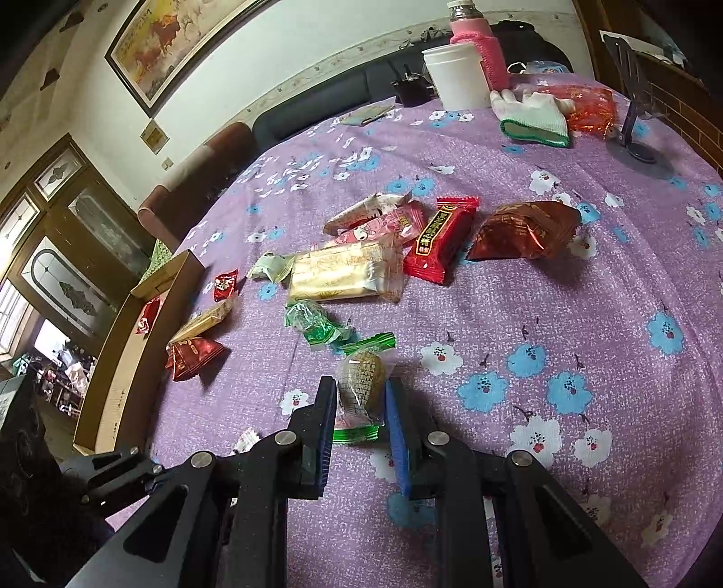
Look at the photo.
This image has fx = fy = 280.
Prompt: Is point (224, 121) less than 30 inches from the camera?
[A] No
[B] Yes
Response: A

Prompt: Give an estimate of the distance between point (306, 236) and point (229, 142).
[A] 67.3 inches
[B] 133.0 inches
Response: A

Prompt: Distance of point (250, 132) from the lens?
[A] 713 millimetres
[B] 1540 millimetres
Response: B

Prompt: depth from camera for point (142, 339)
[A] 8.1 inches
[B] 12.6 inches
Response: B

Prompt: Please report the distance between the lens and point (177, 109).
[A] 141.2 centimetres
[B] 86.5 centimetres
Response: A

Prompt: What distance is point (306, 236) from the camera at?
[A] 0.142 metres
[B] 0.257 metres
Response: B

